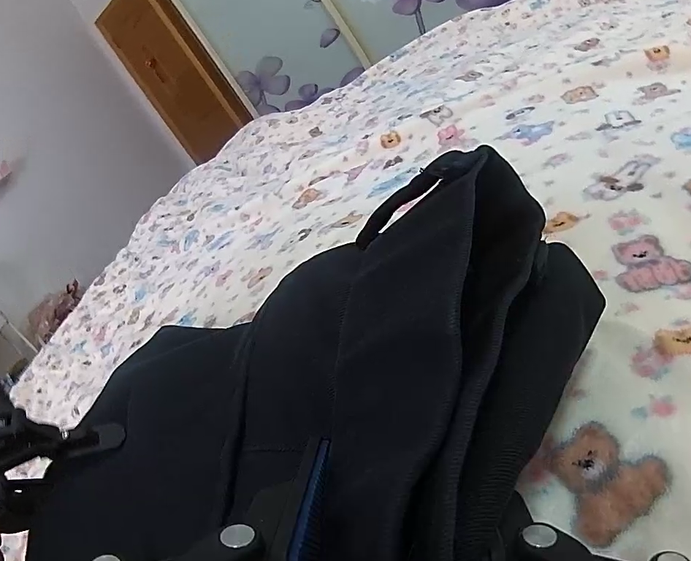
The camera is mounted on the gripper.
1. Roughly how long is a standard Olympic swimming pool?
50 metres
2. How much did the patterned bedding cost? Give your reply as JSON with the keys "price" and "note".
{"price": null, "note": "can't tell from the photo"}
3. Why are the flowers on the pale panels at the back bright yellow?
They aren't yellow; they're purple.
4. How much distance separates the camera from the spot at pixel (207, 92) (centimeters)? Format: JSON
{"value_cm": 272.0}
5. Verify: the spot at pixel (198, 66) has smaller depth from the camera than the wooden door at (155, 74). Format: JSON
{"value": true}
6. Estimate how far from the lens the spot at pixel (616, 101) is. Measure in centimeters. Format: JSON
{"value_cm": 28.5}
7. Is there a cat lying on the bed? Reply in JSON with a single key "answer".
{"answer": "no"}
